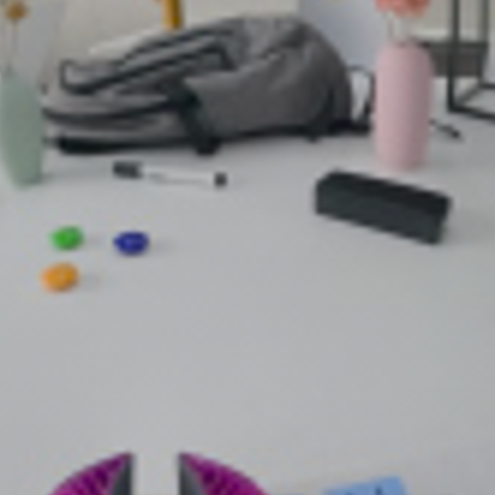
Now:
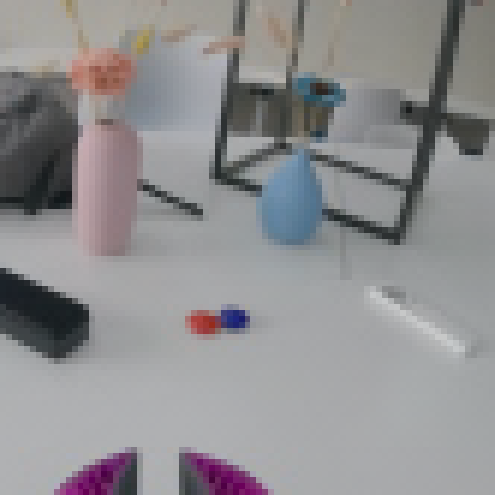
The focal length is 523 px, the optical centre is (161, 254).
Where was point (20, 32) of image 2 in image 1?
hidden
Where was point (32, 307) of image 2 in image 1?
[404, 199]
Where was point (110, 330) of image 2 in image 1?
[461, 222]
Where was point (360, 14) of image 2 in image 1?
out of view
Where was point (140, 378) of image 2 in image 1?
out of view
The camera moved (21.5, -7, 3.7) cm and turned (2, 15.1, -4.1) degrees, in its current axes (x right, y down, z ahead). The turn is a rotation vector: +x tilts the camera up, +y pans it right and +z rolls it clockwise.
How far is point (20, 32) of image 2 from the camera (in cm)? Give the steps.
In image 1: hidden, so can't triangulate
Depth: about 253.6 cm
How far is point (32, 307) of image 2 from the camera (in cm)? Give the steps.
In image 1: (404, 199)
Lens distortion: too large to triangulate
Depth: about 45.2 cm
